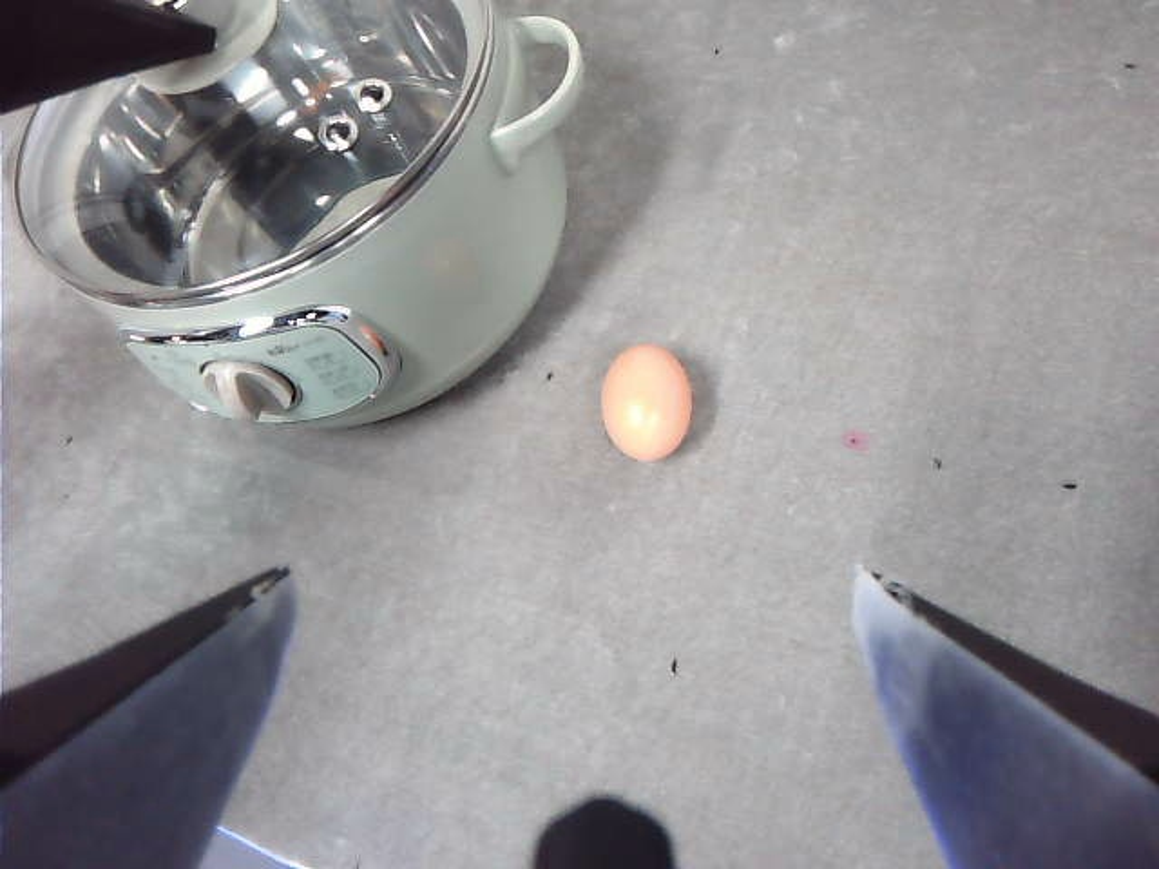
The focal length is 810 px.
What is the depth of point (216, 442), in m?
0.464
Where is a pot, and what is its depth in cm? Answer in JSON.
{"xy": [462, 234], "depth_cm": 35.4}
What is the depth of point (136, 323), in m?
0.343
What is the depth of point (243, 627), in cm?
10.7
